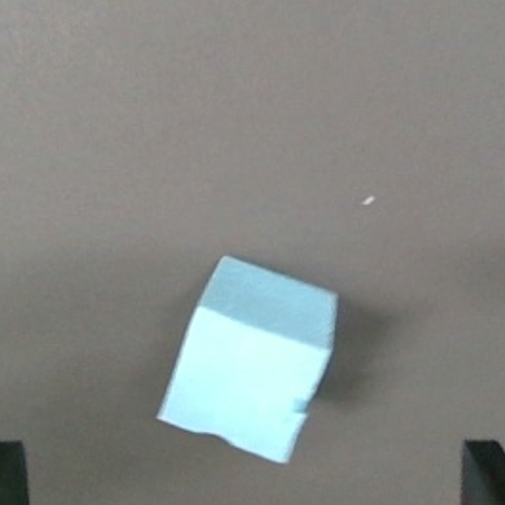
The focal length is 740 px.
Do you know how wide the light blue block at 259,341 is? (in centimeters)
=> ~5.7 centimeters
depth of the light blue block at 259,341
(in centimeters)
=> ~29.6 centimeters
